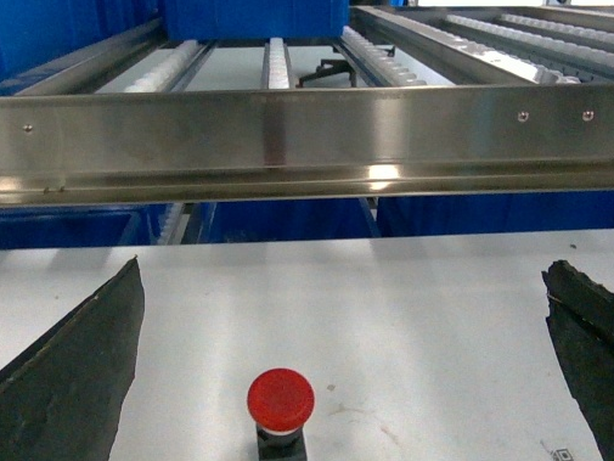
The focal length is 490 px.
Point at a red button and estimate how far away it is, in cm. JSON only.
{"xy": [280, 400], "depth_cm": 27.4}
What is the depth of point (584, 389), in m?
0.090
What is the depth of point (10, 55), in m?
0.519
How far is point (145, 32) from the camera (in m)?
0.809
